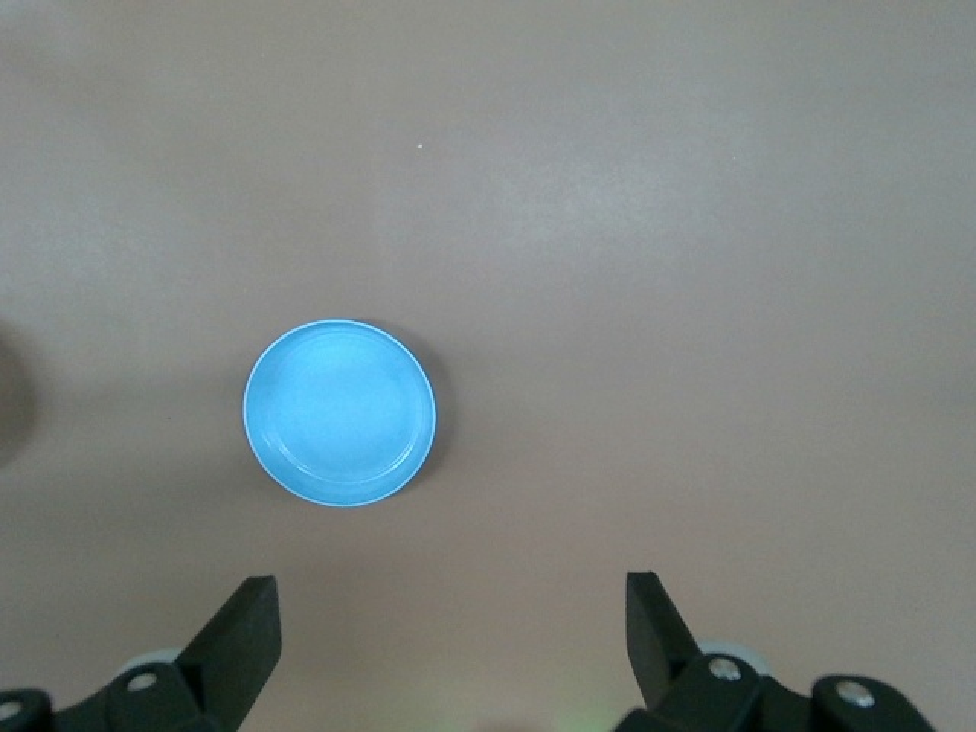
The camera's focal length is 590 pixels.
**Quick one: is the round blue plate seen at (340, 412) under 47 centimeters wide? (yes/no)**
yes

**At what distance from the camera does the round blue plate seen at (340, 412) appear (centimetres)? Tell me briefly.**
Close to 62.1 centimeters.

